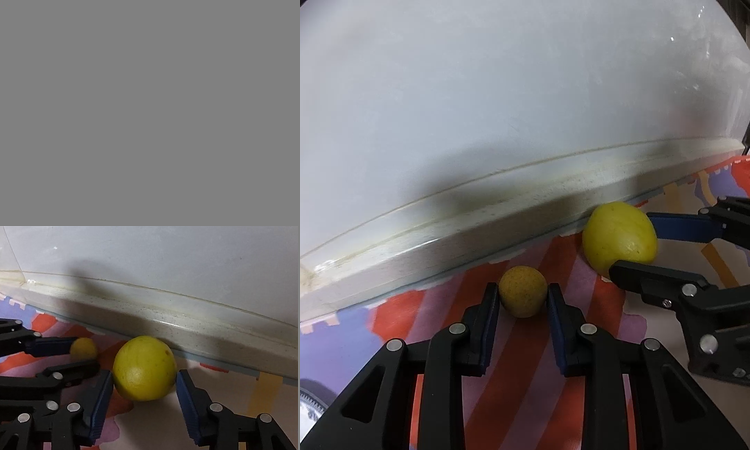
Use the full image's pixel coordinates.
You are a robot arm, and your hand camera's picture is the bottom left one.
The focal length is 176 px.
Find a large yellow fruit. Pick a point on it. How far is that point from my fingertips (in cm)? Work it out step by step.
Where the fingertips would meet: pixel (145, 374), depth: about 12.9 cm
Large yellow fruit: pixel (145, 368), depth: about 10.6 cm
Forward = object depth - fingertip depth = 10.6 - 12.9 = -2.3 cm
Right of the fingertips: about -0.1 cm
Down from the fingertips: about -1.1 cm
Straight-line distance = sqrt(forward^2 + right^2 + down^2) = sqrt((-2.3)^2 + (-0.1)^2 + (-1.1)^2) = 2.6 cm
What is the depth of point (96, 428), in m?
0.072
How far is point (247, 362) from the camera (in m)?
0.124
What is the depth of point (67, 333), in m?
0.184
